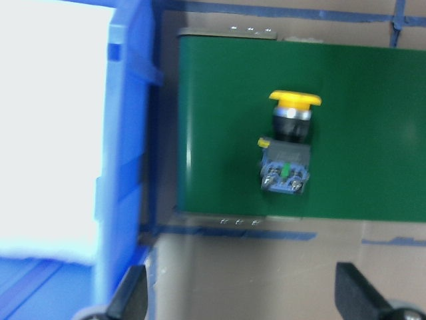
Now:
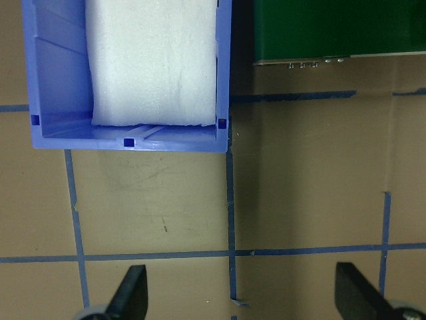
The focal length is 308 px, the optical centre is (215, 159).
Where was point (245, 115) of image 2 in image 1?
[175, 249]
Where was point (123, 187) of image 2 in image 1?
hidden
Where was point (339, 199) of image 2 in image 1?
out of view
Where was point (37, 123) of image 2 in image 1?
out of view
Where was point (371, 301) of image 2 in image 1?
on the gripper
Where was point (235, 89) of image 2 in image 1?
[165, 216]
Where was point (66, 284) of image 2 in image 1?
out of view
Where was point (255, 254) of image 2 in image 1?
out of view
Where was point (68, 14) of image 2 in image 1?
out of view
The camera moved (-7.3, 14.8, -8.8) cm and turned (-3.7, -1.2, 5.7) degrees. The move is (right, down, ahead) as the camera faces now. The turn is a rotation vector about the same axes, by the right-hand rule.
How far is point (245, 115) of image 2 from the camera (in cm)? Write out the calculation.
In image 1: (175, 249)
Lens distortion: small
Corrected for the turn = (175, 249) rotated by (3.7, 1.2, -5.7) degrees = (190, 231)
Shift in y = 231 - 115 = 116 px
Pixels from centre = 231 - 159 = 72 px
Depth = (focal length × move down - pixels from centre × move ahead) / shift = (308 × 14.8 - 72 × (-8.8)) / 116 = (4558.4 - (-633.6)) / 116 = 5192 / 116 = 44.8 cm
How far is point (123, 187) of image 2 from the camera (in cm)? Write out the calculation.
In image 1: hidden, so can't triangulate
Estimated depth ≈ 47.1 cm
